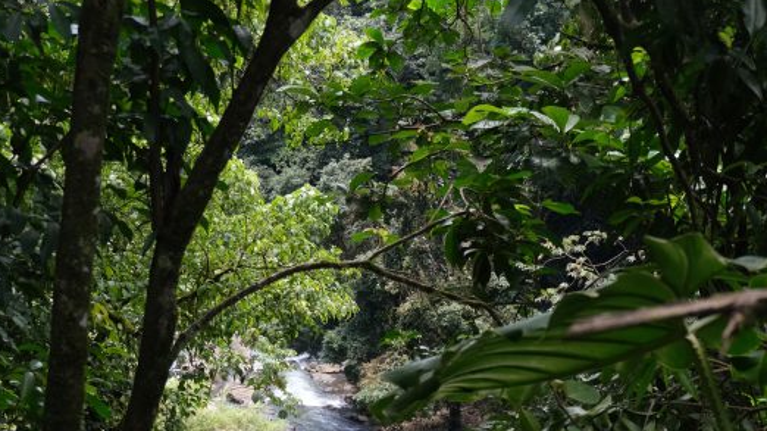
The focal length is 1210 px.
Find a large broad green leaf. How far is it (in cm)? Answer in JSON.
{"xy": [557, 343], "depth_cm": 178.8}
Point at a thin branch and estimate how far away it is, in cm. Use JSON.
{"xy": [326, 265], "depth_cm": 325.5}
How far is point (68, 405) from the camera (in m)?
2.85
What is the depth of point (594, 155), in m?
3.81
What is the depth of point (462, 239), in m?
3.71
